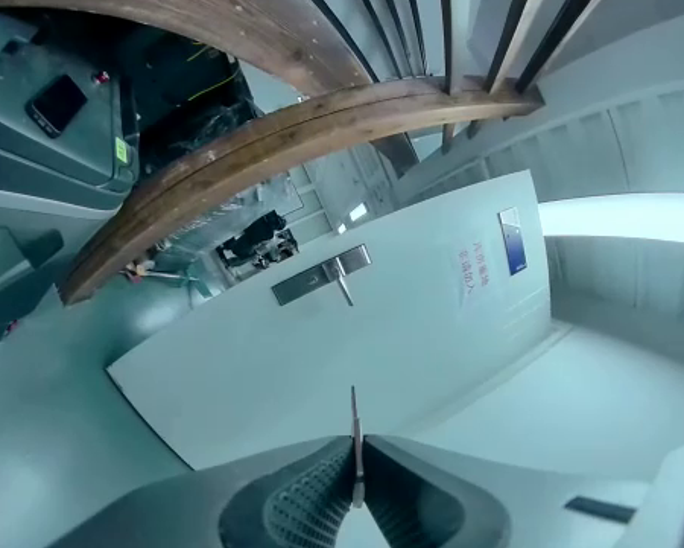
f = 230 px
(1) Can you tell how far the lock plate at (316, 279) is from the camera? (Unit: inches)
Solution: 30.8 inches.
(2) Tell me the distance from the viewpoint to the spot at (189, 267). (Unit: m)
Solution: 1.829 meters.
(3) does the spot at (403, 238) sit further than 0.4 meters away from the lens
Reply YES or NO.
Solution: YES.
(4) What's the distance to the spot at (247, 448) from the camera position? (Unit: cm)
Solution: 79.3 centimeters.
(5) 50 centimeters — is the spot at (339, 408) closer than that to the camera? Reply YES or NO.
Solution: NO.
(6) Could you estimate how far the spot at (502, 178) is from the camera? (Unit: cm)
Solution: 86.7 centimeters.
